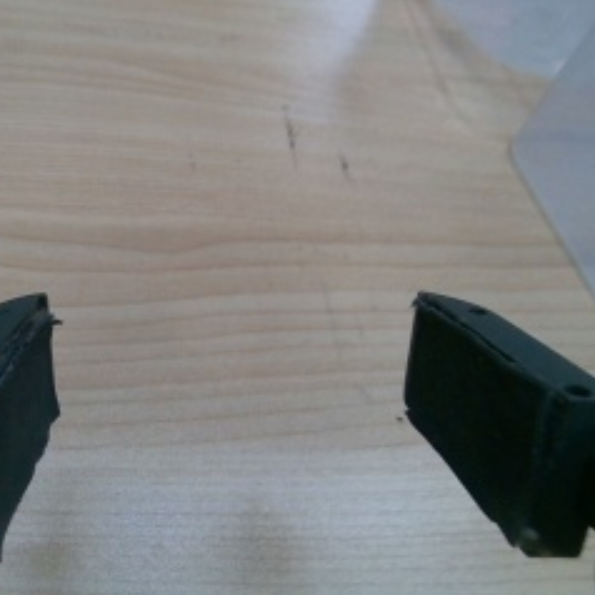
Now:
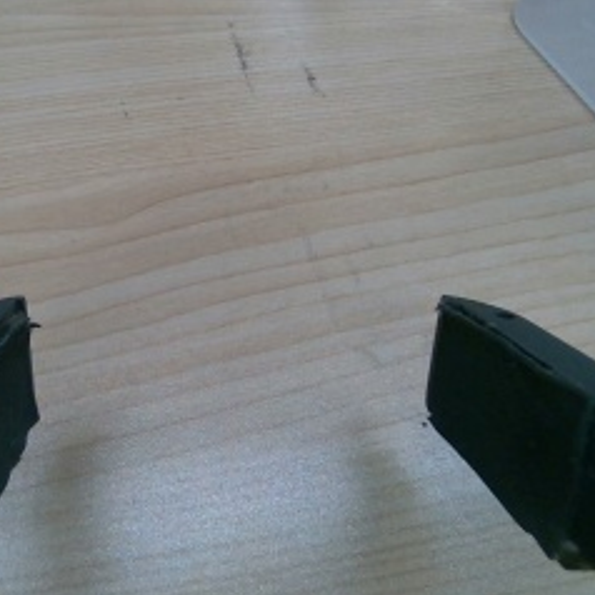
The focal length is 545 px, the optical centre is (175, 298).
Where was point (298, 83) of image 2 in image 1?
[334, 168]
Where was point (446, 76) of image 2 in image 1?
[451, 185]
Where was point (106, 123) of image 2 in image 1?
[175, 170]
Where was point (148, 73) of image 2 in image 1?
[214, 135]
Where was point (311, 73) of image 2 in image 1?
[345, 162]
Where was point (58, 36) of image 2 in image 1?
[142, 87]
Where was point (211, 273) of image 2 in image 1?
[249, 308]
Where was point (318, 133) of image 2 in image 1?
[345, 212]
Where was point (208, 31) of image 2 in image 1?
[266, 109]
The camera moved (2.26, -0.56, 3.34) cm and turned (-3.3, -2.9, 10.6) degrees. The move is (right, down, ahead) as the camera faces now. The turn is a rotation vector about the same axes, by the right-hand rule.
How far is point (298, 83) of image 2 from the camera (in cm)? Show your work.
Match in image 1: (334, 168)
Lens distortion: small
Without the rotation = (334, 168) rotated by (3.3, 2.9, -10.6) degrees = (337, 101)
Disparity in x = 337 − 298 = 39 px
Pixels from centre = 337 − 175 = 162 px
Depth = (focal length × move right − pixels from centre × move ahead) ÷ disparity = (545 × 2.26 − 162 × 3.34) ÷ 39 = (1231.7 − 541.08) ÷ 39 = 690.62 ÷ 39 = 17.7 cm
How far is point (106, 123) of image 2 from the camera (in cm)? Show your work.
Match in image 1: (175, 170)
Lens distortion: small
Without the rotation = (175, 170) rotated by (3.3, 2.9, -10.6) degrees = (176, 136)
Disparity in x = 176 − 106 = 70 px
Pixels from centre = 176 − 175 = 1 px
Depth = (focal length × move right − pixels from centre × move ahead) ÷ disparity = (545 × 2.26 − 1 × 3.34) ÷ 70 = (1231.7 − 3.34) ÷ 70 = 1228.36 ÷ 70 = 17.5 cm
